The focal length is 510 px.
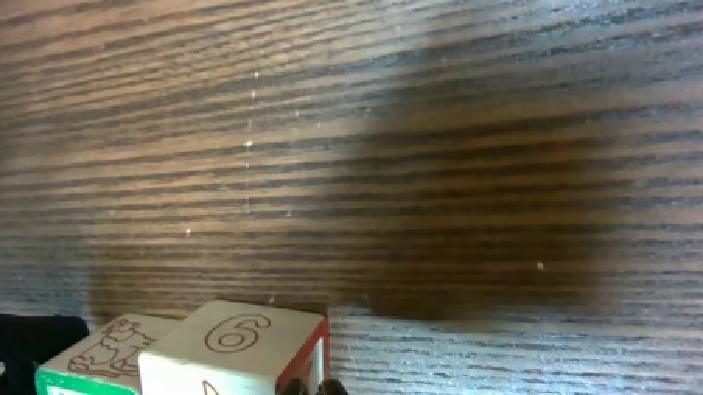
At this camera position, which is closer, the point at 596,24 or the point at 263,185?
the point at 596,24

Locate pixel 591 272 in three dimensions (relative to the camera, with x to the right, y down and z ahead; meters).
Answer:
(0.045, 0.014, 0.099)

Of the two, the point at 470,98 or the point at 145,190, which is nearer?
the point at 470,98

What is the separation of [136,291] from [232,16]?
7.5 cm

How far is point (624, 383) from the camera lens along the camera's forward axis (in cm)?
10.1

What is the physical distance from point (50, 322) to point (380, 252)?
88 mm

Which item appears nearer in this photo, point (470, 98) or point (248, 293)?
point (470, 98)

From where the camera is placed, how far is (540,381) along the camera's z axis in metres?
0.106

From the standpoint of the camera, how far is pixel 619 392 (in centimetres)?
10.2

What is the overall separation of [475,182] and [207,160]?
0.197ft

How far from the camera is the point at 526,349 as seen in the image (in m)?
0.105

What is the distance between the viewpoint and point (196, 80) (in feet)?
0.370

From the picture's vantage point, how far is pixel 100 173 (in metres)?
0.126

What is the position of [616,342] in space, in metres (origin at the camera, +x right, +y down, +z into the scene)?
(0.051, 0.028, 0.100)

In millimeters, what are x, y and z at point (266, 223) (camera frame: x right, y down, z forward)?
(-20, 6, 115)

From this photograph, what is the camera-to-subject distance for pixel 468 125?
0.326ft

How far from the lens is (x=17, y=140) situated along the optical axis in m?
0.131

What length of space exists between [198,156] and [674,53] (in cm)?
9.5

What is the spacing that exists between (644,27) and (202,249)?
10.0 cm

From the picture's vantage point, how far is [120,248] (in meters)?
0.129
